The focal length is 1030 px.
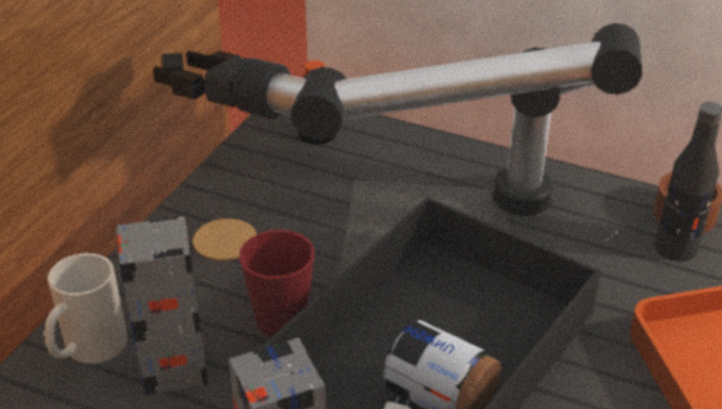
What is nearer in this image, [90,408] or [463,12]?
[90,408]

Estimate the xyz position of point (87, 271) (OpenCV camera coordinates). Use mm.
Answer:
(-325, 81, 1257)

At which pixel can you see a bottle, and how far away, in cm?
(690,189), 132.6 cm

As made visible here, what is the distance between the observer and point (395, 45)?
1.772 m

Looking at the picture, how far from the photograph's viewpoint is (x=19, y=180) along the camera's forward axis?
1.371 metres

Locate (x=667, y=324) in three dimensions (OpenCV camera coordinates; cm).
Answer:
(39.4, 15.3, 129.8)

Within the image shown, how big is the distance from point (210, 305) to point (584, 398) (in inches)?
19.12

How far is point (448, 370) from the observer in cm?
112.2

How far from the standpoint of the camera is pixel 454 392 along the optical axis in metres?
1.115

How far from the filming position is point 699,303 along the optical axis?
1302mm

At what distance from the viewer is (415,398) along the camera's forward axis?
1150 millimetres

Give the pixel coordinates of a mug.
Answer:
[86,312]

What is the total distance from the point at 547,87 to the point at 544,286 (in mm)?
260

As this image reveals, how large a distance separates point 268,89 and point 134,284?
1.216 ft

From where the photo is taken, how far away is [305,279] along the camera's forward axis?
123.3cm

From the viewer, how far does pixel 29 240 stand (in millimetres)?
1421

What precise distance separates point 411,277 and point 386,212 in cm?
14.7
